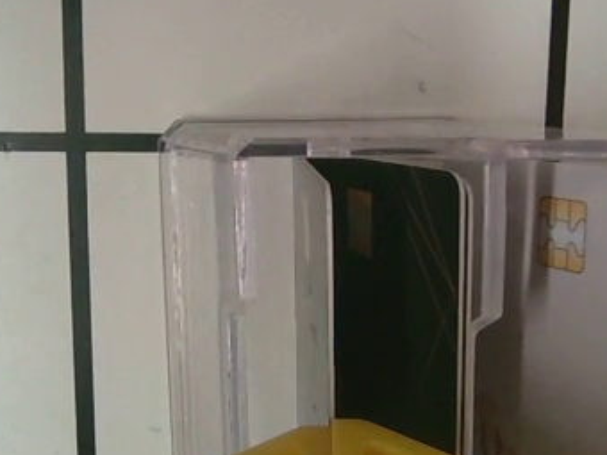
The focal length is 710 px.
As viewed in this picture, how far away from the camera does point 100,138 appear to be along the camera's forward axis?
14.5 centimetres

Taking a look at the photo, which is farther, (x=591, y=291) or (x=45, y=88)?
(x=45, y=88)

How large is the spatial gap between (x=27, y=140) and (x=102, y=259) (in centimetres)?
2.9

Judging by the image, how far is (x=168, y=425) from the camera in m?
0.16

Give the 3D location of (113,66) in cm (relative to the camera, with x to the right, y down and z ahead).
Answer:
(-3.8, -3.3, 14.2)

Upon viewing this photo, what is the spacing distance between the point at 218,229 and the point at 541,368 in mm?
69

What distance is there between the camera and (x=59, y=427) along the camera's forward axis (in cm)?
15.5

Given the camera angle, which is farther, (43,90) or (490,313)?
(43,90)

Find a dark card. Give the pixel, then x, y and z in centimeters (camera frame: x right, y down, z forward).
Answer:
(397, 302), at (1.4, 1.1, 10.8)

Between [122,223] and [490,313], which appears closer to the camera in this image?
[490,313]

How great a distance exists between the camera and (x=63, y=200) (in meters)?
0.15

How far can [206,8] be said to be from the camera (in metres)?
0.14

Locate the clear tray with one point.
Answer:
(227, 302)

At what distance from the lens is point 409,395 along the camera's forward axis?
0.11 meters

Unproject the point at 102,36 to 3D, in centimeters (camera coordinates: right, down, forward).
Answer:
(-4.0, -3.9, 14.1)

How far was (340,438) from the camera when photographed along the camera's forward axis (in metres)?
0.09

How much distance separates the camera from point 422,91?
146mm

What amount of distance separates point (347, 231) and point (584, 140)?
6.4 centimetres
